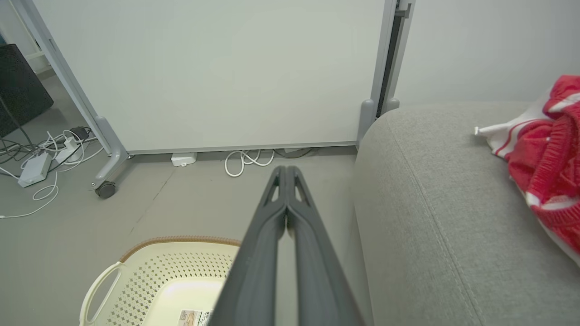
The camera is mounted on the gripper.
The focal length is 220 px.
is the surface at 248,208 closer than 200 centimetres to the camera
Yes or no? yes
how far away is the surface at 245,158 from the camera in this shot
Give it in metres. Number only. 0.921
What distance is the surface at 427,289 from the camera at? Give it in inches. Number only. 8.7
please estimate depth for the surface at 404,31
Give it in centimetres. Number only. 58.9
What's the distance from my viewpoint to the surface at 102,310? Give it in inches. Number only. 15.1
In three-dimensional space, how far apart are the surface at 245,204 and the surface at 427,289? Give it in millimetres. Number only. 589
